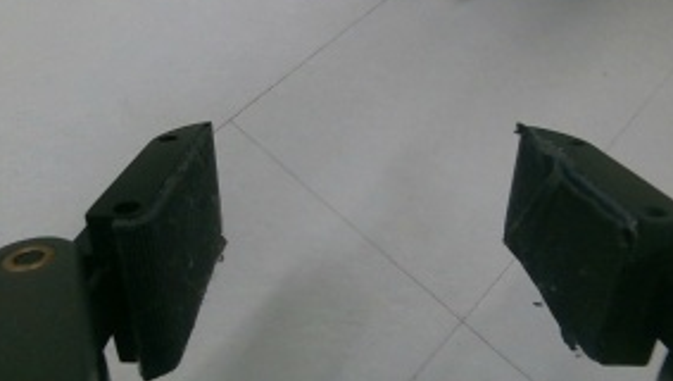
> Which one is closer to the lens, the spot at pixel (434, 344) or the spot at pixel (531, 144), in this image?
The spot at pixel (531, 144)
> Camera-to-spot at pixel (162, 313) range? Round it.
Approximately 8 centimeters
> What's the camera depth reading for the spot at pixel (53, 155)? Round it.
Approximately 16 centimeters
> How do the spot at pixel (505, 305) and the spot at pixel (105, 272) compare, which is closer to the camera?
The spot at pixel (105, 272)
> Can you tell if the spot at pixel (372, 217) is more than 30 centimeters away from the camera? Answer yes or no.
No
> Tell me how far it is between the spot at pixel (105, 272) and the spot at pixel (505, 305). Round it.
Approximately 10 centimeters
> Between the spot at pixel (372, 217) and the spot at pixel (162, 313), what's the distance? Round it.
Approximately 8 centimeters
